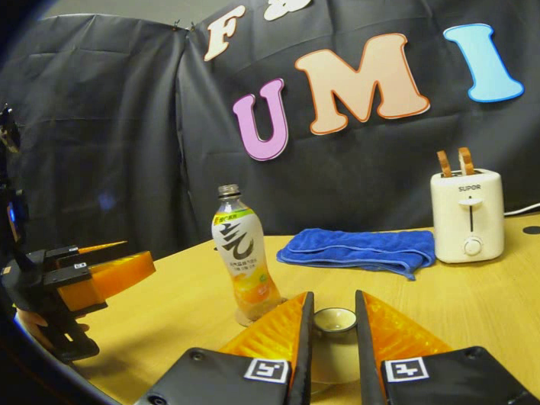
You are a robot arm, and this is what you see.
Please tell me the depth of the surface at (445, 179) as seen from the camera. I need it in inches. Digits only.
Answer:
12.6
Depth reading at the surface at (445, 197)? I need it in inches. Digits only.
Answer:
12.3
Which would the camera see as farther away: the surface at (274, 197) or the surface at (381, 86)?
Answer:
surface at (274, 197)
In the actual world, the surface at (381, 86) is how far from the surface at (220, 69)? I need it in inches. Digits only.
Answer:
32.0
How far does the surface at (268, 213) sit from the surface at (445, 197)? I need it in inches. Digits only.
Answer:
27.4
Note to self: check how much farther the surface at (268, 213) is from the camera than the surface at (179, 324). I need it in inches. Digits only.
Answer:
23.8
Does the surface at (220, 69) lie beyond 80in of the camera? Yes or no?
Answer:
no
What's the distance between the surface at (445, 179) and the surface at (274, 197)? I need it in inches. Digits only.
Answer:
25.6
